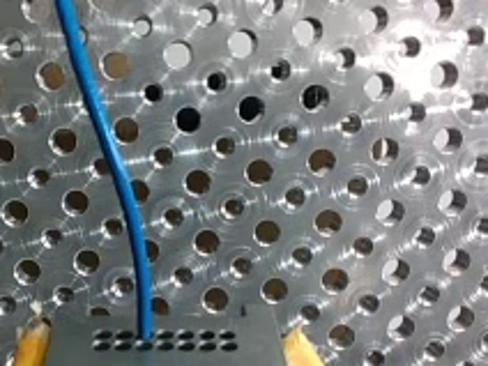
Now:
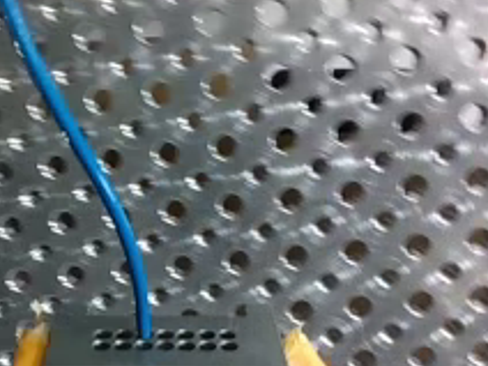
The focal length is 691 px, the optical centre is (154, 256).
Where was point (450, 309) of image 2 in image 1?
[307, 295]
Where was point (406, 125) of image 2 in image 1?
[246, 108]
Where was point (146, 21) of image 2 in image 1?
out of view
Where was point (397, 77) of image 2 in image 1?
[231, 58]
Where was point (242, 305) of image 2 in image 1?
[97, 308]
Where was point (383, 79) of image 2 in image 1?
[217, 61]
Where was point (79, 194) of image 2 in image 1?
out of view
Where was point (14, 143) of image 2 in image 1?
out of view
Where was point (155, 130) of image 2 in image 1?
out of view
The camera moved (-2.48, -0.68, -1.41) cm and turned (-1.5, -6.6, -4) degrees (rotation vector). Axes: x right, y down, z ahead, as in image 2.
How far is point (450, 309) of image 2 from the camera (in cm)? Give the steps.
Match in image 1: (307, 295)
Lens distortion: small
Without the rotation = (307, 295) rotated by (1.5, 6.6, 4) degrees = (390, 292)
Parallax in x = 390 - 450 = -60 px
Pixels from centre = 390 - 154 = 236 px
Depth = (focal length × move right - pixels from centre × move ahead) / parallax = (691 × (-2.48) - 236 × (-1.41)) / (-60) = (-1713.68 - (-332.76)) / (-60) = -1380.92 / (-60) = 23.0 cm
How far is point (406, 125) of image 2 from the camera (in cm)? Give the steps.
Match in image 1: (246, 108)
Lens distortion: small
Without the rotation = (246, 108) rotated by (1.5, 6.6, 4) degrees = (341, 95)
Parallax in x = 341 - 406 = -65 px
Pixels from centre = 341 - 154 = 187 px
Depth = (focal length × move right - pixels from centre × move ahead) / parallax = (691 × (-2.48) - 187 × (-1.41)) / (-65) = (-1713.68 - (-263.67)) / (-65) = -1450.01 / (-65) = 22.3 cm
